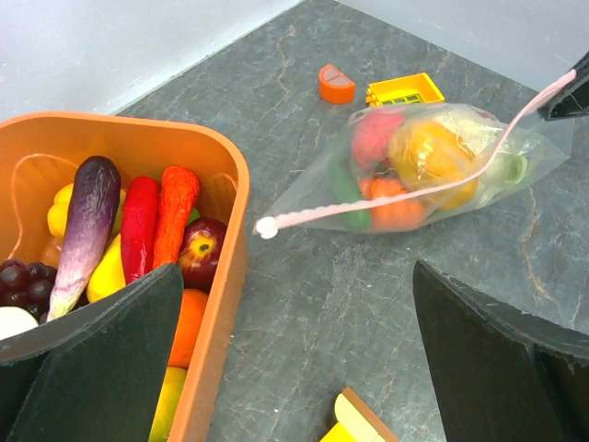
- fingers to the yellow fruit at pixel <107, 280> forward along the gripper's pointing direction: 11.2 cm
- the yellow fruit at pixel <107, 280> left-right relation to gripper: left
